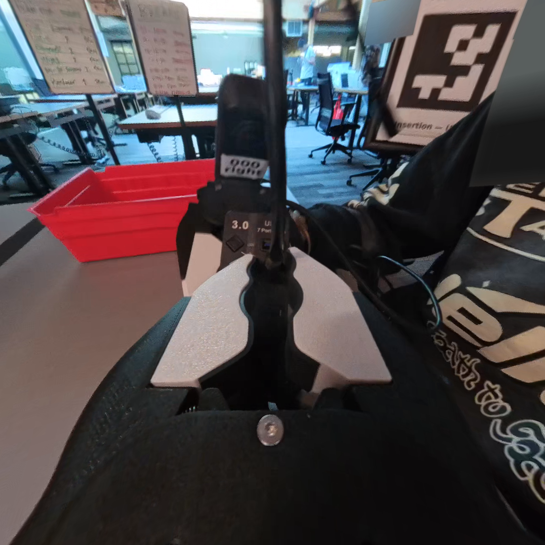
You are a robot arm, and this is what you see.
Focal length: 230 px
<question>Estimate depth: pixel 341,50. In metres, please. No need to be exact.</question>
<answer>4.93 metres</answer>
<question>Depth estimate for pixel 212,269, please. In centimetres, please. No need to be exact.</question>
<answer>17 centimetres</answer>
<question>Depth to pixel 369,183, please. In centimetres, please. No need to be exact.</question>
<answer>241 centimetres</answer>
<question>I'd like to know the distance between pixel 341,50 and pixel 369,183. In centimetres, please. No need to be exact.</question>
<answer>462 centimetres</answer>
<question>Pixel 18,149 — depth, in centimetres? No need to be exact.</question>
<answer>232 centimetres</answer>
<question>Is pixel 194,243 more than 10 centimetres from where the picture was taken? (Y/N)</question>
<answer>Y</answer>
